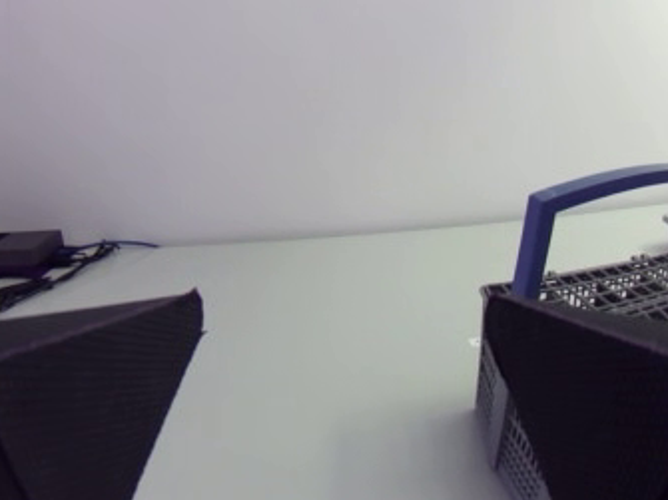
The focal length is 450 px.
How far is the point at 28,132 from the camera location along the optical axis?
733mm

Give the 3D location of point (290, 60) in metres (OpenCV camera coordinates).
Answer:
(-0.075, -0.316, 0.710)

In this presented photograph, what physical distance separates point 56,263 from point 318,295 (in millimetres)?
500

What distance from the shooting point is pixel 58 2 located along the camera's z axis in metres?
0.65

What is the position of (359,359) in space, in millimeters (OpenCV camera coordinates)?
(26, 114, 457)

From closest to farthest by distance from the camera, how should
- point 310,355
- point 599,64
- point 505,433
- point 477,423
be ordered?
1. point 505,433
2. point 477,423
3. point 310,355
4. point 599,64

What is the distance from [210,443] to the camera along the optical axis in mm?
351

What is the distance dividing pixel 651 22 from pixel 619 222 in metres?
0.43

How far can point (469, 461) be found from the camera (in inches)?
12.27

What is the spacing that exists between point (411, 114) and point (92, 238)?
0.66 meters

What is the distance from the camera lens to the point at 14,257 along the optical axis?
0.66m

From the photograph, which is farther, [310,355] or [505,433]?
[310,355]

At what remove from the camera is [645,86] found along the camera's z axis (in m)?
0.73

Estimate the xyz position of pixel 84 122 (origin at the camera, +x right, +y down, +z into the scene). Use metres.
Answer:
(-0.471, -0.225, 0.733)

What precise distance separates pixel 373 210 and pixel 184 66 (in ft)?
1.39

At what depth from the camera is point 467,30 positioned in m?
0.70

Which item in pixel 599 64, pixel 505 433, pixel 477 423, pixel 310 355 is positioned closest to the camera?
pixel 505 433

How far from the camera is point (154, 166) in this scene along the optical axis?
0.77 meters

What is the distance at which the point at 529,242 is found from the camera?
0.23 meters

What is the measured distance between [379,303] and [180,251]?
1.313ft

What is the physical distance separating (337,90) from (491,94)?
277 millimetres

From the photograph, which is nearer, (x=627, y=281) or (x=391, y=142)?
(x=627, y=281)
